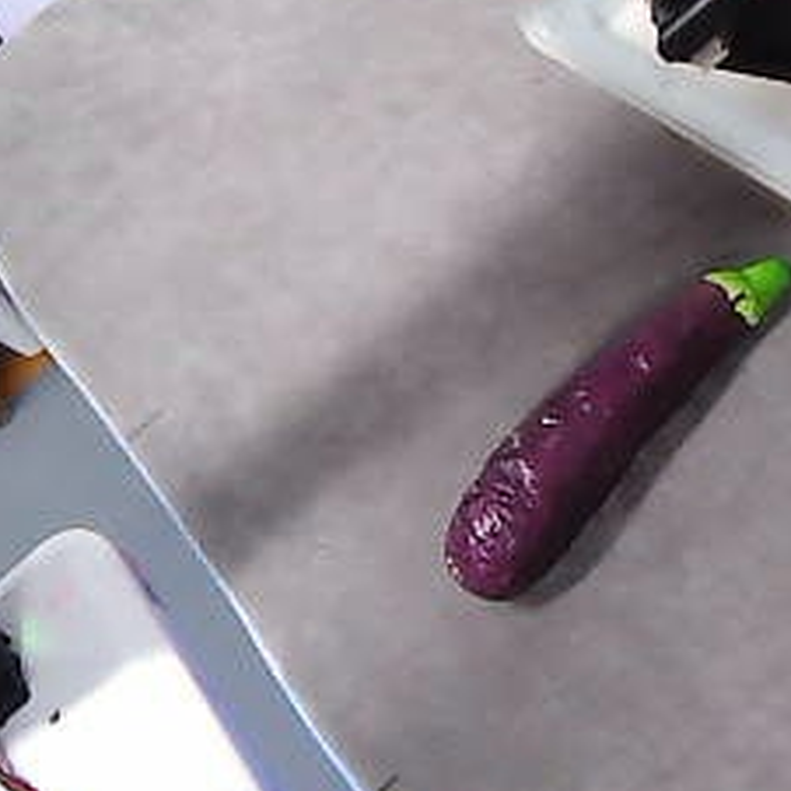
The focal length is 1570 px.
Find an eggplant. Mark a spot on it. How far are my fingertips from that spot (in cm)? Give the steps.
Where the fingertips would meet: at (456, 527), depth ≈ 13.4 cm
Eggplant: at (551, 474), depth ≈ 55.4 cm
Ahead = object depth - fingertip depth = 55.4 - 13.4 = 42.0 cm
Right of the fingertips ≈ 3.3 cm
Down from the fingertips ≈ 6.3 cm
Straight-line distance = √(ahead² + right² + down²) = √(42.0² + 3.3² + 6.3²) = 42.6 cm
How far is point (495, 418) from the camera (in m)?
0.627
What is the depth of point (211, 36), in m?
0.853
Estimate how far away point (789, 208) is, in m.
0.626
